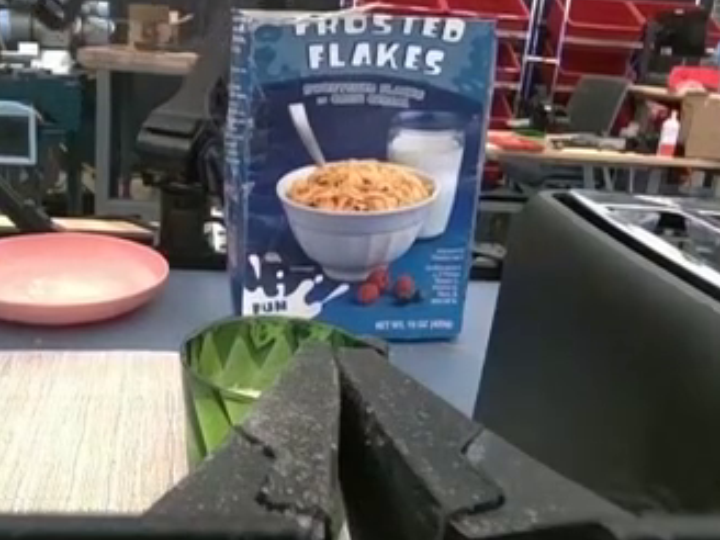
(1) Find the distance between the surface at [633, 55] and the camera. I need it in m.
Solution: 3.99 meters
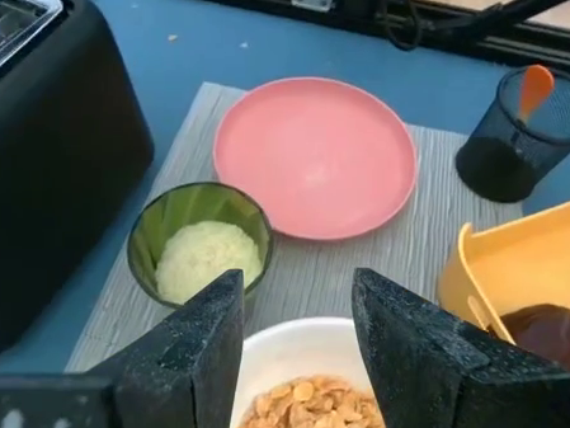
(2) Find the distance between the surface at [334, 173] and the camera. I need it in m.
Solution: 0.42 meters
